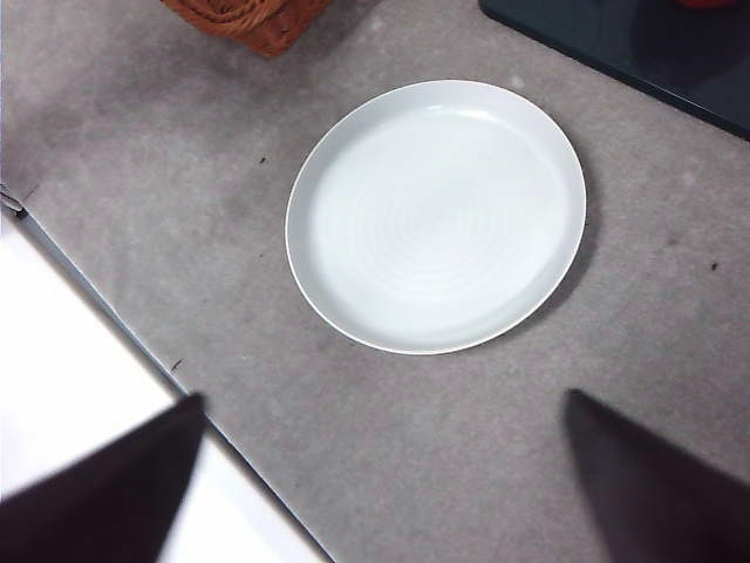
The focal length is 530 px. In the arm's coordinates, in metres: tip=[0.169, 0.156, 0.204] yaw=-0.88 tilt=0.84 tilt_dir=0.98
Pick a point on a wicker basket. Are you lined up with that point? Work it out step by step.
Wicker basket: pixel (266, 24)
Spot straight below the gripper: (483, 471)
Gap right in the image ≈ -0.129 m
Gap up in the image ≈ 0.302 m
Image right, in the arm's axes = (cos(yaw), sin(yaw)) = (cos(-0.88), sin(-0.88)) = (0.637, -0.771)
Image up, in the arm's axes = (-sin(yaw), cos(yaw)) = (0.771, 0.637)
Move = gap right * image right + gap up * image up = -0.129 * (0.637, -0.771) + 0.302 * (0.771, 0.637) = (0.151, 0.292) m
Goal = tip + move = (0.169, 0.156) + (0.151, 0.292) = (0.320, 0.448) m
Distance to move = sqrt(0.151^2 + 0.292^2) = 0.329 m
Lined up (within 0.02 m)? 0.329 >= 0.02, so no
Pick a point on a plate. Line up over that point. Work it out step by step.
Plate: pixel (436, 211)
Spot straight below the gripper: (483, 471)
Gap right in the image ≈ -0.018 m
Gap up in the image ≈ 0.156 m
Image right, in the arm's axes = (cos(yaw), sin(yaw)) = (cos(-0.88), sin(-0.88)) = (0.637, -0.771)
Image up, in the arm's axes = (-sin(yaw), cos(yaw)) = (0.771, 0.637)
Move = gap right * image right + gap up * image up = -0.018 * (0.637, -0.771) + 0.156 * (0.771, 0.637) = (0.109, 0.113) m
Goal = tip + move = (0.169, 0.156) + (0.109, 0.113) = (0.278, 0.269) m
Distance to move = sqrt(0.109^2 + 0.113^2) = 0.157 m
Lined up already (within 0.02 m)? 0.157 >= 0.02, so no
